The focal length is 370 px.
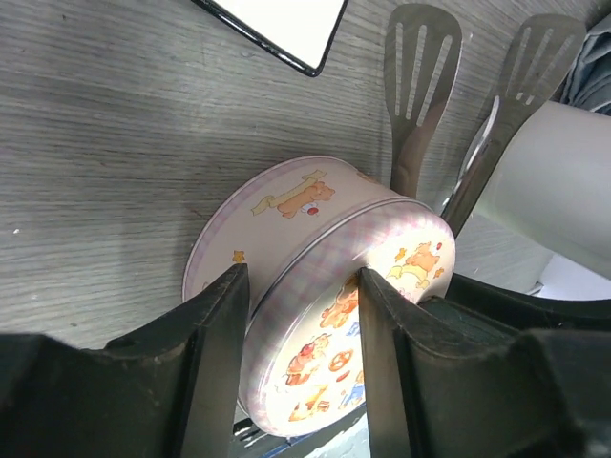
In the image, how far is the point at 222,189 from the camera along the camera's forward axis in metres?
0.173

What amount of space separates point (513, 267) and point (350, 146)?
1.511 ft

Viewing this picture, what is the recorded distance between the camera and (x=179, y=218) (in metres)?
0.166

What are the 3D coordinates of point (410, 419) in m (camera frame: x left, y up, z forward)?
(-0.020, -0.037, 0.072)

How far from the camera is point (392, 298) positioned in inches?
4.23

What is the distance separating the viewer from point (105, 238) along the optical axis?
0.492 ft

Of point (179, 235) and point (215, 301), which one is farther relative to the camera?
point (179, 235)

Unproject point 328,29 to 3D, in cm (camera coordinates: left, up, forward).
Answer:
(-0.8, 7.4, 13.7)

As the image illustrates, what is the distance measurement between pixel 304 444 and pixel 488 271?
313 millimetres

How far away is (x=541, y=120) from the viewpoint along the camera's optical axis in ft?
0.874

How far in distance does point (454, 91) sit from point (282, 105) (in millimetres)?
137

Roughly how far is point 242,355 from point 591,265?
0.806 feet

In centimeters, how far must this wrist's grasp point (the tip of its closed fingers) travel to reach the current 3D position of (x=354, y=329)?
4.2

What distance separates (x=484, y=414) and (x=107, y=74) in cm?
13.8

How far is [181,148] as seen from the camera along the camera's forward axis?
15.1 centimetres

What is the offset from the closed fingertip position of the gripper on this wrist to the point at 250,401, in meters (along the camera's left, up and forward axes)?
(0.020, -0.053, 0.003)

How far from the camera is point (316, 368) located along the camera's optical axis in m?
0.167

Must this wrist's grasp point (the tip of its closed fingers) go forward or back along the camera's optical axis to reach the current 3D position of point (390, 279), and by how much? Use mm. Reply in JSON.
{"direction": "forward", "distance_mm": 19}

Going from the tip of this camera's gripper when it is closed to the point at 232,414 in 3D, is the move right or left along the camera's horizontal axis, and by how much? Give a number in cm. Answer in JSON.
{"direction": "left", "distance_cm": 2.1}

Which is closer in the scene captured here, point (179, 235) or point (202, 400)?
point (202, 400)

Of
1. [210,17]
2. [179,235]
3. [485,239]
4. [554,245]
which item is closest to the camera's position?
[210,17]

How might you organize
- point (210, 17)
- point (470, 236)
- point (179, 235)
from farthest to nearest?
point (470, 236)
point (179, 235)
point (210, 17)

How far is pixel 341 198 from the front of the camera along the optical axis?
15.5 centimetres

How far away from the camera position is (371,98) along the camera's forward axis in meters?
0.202

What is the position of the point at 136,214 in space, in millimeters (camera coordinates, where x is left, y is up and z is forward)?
(69, 7, 153)

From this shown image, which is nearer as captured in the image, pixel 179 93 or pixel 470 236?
pixel 179 93
